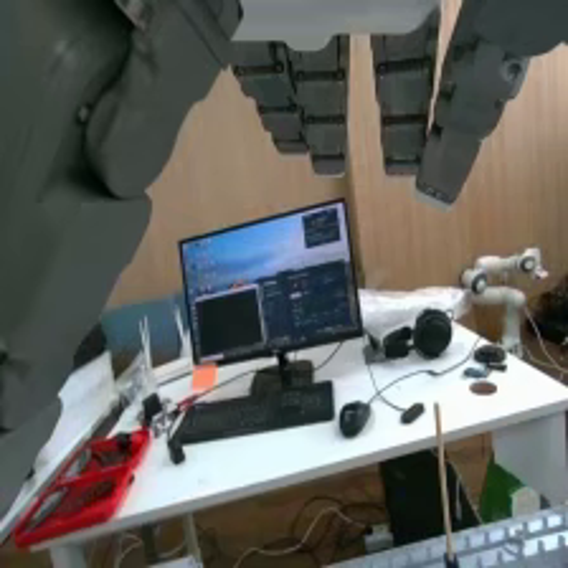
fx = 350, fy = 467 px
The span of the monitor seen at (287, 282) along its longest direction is 53.2cm.
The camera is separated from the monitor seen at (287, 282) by 107.6cm.
